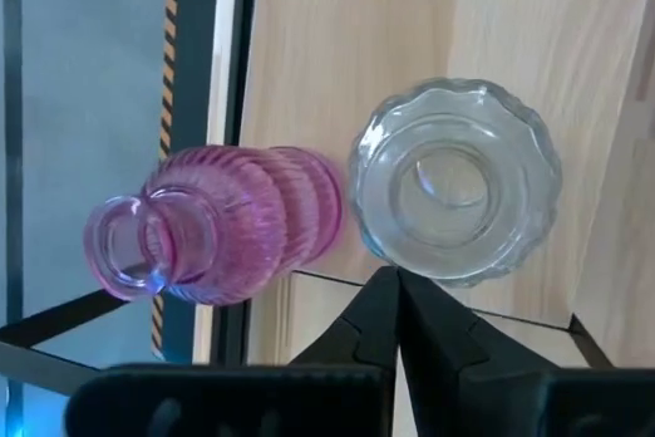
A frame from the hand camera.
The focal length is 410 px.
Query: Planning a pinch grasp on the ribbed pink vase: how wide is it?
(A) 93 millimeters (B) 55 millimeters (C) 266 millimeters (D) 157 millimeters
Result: B
